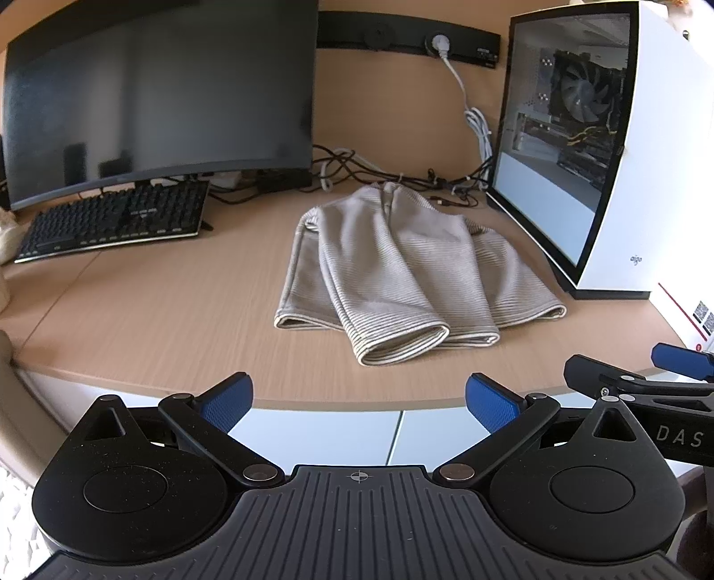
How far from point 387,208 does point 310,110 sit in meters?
0.192

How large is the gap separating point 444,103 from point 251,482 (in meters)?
0.733

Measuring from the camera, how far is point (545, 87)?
16.02 inches

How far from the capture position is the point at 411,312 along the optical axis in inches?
12.29

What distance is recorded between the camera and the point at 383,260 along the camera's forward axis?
0.412 meters

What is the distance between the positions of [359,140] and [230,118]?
0.298 meters

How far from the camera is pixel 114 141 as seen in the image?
0.427 m

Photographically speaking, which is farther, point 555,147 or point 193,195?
point 193,195

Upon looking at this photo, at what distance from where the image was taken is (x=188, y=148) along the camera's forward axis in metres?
0.459

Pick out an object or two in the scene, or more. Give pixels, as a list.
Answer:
- white PC case (659, 147)

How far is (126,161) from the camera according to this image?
17.85 inches

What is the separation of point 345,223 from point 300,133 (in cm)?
16.2

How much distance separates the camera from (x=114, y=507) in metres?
0.040

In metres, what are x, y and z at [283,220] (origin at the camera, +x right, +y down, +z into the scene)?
(-0.120, -0.124, 0.534)

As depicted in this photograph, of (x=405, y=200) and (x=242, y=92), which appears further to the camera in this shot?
(x=405, y=200)

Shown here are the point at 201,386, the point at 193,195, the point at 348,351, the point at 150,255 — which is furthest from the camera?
the point at 193,195

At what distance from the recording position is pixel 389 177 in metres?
0.684

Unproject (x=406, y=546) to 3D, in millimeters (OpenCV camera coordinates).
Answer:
(8, 39, 41)
